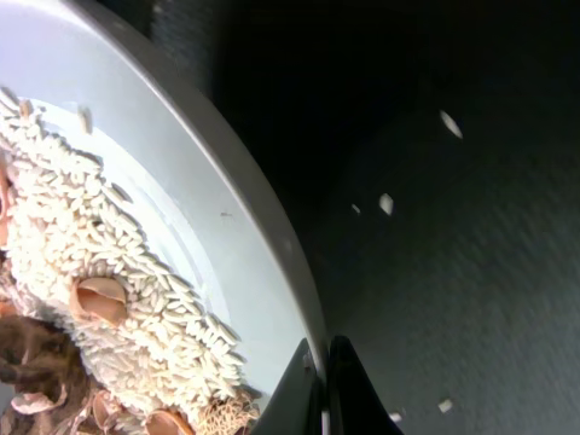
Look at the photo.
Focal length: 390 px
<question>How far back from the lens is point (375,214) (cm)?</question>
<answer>13.6</answer>
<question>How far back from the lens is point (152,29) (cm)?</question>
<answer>16.7</answer>
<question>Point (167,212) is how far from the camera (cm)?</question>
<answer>11.6</answer>
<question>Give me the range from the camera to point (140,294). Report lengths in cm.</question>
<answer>13.1</answer>
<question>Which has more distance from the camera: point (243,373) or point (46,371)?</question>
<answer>point (46,371)</answer>
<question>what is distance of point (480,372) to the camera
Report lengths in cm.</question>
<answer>13.4</answer>
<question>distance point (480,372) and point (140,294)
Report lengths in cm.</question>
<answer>12.0</answer>
